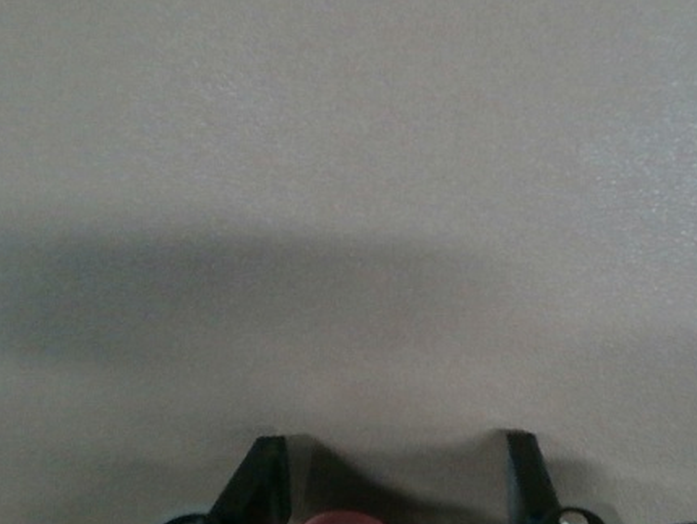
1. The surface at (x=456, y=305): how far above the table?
around 0.0 cm
